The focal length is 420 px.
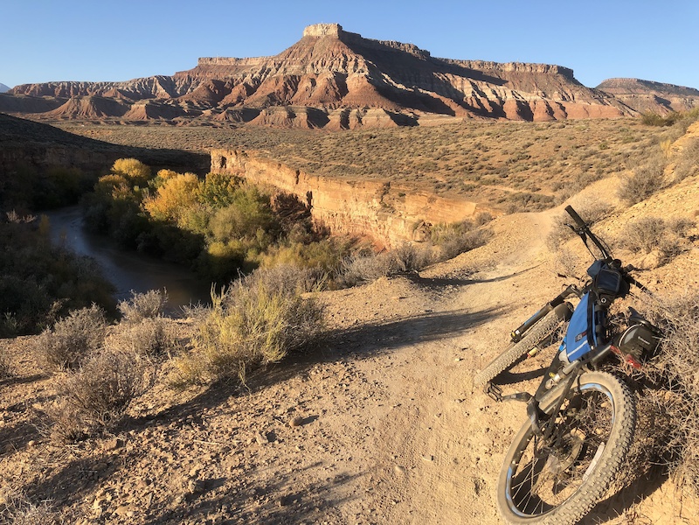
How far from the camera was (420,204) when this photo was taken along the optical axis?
18438 mm

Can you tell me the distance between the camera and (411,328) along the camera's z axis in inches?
223

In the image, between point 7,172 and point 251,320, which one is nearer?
point 251,320

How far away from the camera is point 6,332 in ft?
29.0

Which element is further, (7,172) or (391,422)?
(7,172)

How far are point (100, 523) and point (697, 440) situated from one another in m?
3.42

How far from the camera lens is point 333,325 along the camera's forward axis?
586 centimetres

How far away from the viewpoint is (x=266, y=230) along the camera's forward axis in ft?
76.6

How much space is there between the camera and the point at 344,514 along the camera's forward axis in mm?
2652

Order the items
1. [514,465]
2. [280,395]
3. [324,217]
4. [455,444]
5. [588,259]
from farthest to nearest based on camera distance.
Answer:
[324,217] → [588,259] → [280,395] → [455,444] → [514,465]

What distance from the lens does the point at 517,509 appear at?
2.47 m

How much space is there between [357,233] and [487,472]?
18.9 meters

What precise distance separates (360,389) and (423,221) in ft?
47.7

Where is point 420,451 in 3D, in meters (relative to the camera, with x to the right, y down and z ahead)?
(0.56, 1.47, 3.26)

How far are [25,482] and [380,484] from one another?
256 cm

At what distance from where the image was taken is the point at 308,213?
25000 millimetres

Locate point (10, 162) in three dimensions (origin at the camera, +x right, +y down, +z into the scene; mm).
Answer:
(-27196, -8015, 33406)

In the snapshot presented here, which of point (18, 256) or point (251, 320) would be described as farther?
point (18, 256)

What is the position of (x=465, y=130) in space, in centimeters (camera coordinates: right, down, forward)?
(881, -1001, 3173)

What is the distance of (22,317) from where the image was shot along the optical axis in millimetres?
9938

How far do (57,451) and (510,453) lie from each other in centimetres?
338

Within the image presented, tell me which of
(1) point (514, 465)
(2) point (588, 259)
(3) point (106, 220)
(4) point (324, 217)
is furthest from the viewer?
(3) point (106, 220)

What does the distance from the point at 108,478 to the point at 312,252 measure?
1715 centimetres
